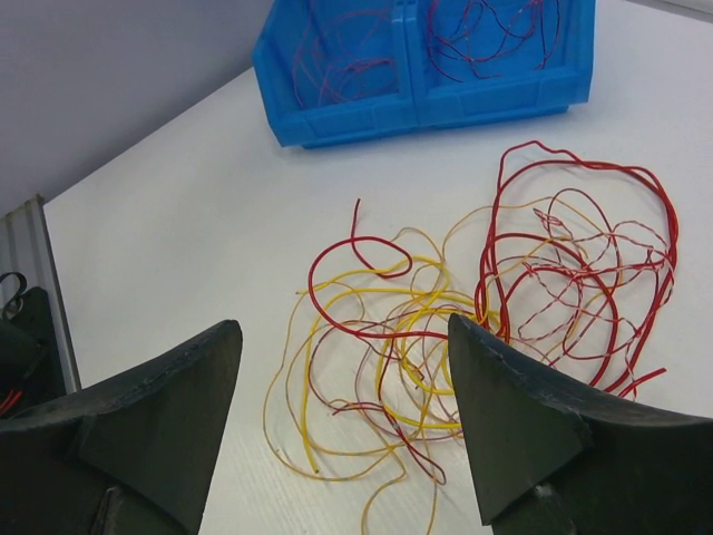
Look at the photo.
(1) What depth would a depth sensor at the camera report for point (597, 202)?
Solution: 35.6 cm
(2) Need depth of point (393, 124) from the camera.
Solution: 43.4 cm
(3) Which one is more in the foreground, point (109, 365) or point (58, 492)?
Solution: Point (58, 492)
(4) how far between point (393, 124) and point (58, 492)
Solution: 42.0 cm
